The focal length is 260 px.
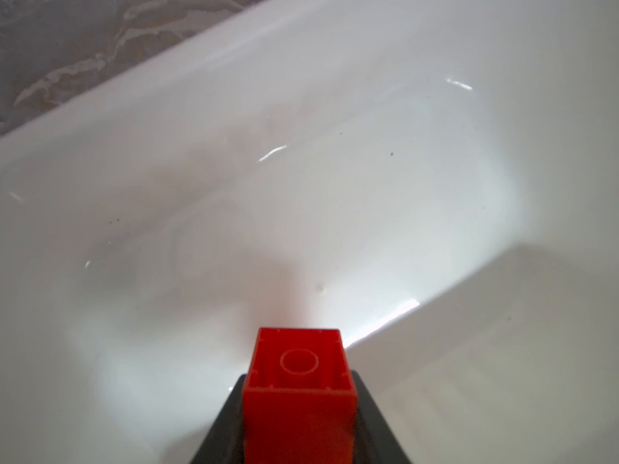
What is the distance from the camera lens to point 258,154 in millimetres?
113

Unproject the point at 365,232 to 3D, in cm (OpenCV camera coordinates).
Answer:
(2.6, 0.0, 12.7)

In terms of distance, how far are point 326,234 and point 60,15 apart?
0.453ft

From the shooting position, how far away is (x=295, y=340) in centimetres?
9.0

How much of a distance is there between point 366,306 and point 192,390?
3.66 inches

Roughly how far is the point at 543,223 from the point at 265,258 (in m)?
0.130

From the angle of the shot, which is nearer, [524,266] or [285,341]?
[285,341]

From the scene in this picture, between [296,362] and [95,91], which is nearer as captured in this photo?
[296,362]

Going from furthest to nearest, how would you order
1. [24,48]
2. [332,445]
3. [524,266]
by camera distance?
1. [524,266]
2. [24,48]
3. [332,445]

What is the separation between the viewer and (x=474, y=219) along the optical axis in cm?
13.5

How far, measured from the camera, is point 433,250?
0.134m

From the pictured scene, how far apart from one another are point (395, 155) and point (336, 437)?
0.349 ft

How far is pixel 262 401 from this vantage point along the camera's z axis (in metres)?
0.069

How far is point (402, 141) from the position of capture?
0.404 ft

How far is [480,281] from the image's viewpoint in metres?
0.140

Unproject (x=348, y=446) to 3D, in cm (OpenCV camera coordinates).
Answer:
(1.1, 5.6, 7.2)

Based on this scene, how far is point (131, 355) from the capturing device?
0.371 ft

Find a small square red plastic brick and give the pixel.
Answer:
(301,385)
